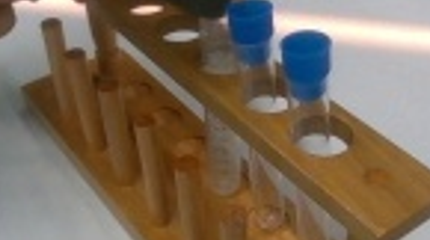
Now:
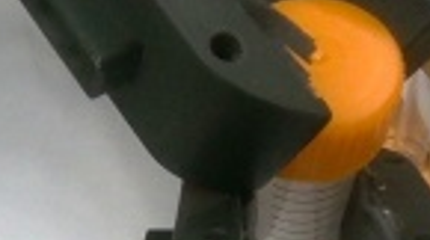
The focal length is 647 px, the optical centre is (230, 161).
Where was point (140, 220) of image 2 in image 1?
out of view
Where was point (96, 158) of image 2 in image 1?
out of view
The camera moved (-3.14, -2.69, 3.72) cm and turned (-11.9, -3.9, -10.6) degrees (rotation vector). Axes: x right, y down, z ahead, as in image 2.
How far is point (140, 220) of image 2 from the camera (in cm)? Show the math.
Match in image 1: out of view, so can't triangulate
Depth by eye: about 24.8 cm
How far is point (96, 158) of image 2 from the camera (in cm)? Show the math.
Match in image 1: out of view, so can't triangulate
Depth by eye: about 26.4 cm
